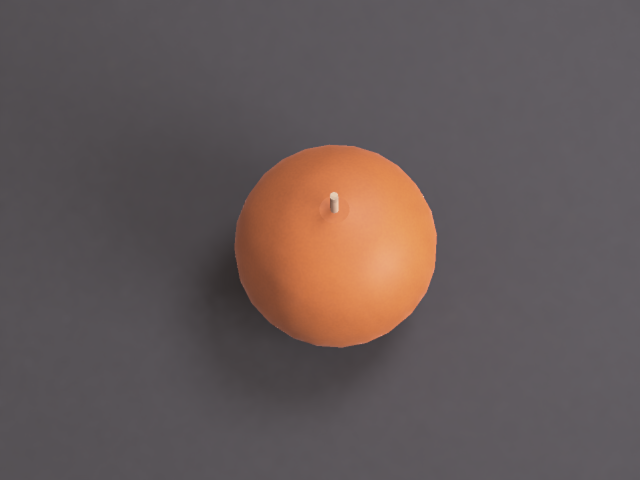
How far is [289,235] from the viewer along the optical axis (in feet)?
2.282

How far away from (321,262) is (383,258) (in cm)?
1.9

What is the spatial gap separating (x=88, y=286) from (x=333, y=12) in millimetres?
127

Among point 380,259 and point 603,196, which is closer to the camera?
point 380,259

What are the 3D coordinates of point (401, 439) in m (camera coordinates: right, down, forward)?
(0.026, 0.063, 0.728)

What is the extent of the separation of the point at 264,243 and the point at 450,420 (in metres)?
0.086

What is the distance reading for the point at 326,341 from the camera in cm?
71.2

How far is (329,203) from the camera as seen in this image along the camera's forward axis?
69.6cm

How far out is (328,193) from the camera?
698 mm

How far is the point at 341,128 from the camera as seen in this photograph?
77.0 centimetres

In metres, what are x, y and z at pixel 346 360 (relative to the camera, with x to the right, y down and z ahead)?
(0.008, 0.038, 0.739)

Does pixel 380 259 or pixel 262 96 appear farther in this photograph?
pixel 262 96

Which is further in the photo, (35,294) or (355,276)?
(35,294)

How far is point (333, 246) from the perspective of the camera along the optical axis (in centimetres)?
69.2

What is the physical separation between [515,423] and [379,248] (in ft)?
0.258

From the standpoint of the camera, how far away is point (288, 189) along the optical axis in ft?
2.303

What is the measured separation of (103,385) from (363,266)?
0.329 ft

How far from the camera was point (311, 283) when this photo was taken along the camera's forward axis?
69.4 cm

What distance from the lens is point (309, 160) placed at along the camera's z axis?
2.322 feet

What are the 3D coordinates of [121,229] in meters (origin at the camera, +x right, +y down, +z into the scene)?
(-0.065, -0.003, 0.757)

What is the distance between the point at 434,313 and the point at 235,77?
0.351ft
